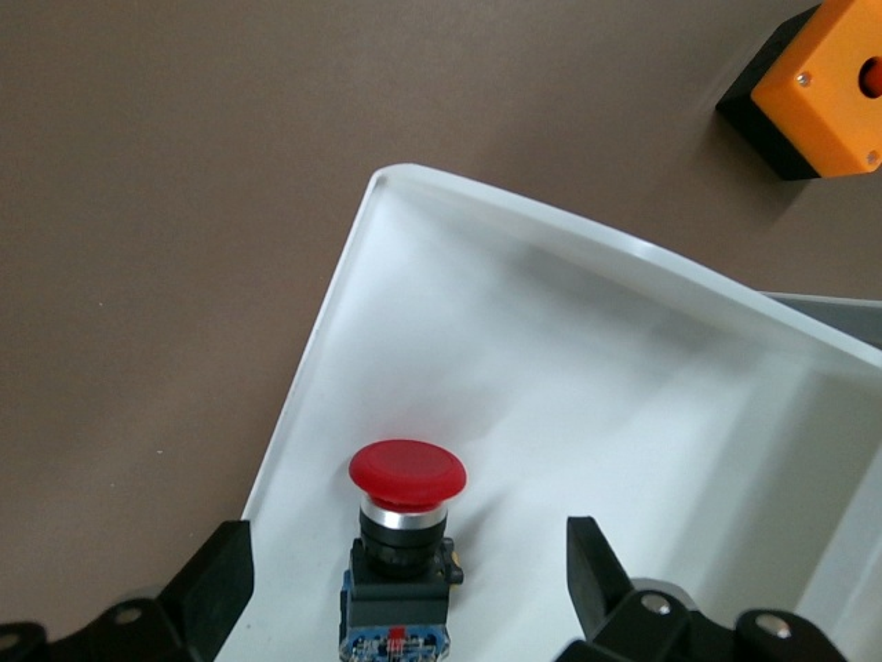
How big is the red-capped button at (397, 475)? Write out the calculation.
True size ≈ 3.6 cm
Edges: (350, 475), (465, 475)
Size in the image = 465 - 350 = 115 px
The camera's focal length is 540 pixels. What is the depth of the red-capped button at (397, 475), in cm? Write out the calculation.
Depth = focal length × true size / size in the image = 540 × 3.6 / 115 = 16.9 cm
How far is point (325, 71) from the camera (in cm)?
30.3
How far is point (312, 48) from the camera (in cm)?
30.0
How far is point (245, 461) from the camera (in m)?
0.337
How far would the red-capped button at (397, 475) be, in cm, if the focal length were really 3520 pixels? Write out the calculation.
Depth = focal length × true size / size in the image = 3520 × 3.6 / 115 = 110.2 cm
